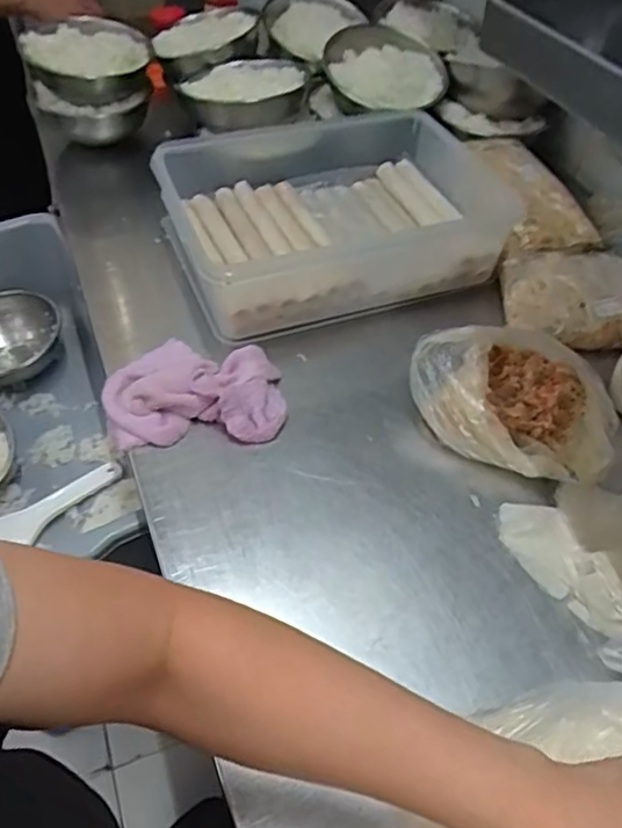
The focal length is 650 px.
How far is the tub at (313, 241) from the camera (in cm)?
77.4
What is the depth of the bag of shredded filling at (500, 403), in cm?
60.7
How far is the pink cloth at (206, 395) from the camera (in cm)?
64.4
